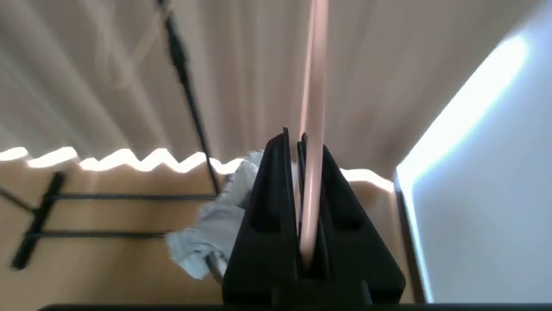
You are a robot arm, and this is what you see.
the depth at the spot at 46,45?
about 732 millimeters
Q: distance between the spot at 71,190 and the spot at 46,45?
about 620 millimeters
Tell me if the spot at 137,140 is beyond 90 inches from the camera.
no
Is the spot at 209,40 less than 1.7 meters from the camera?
yes
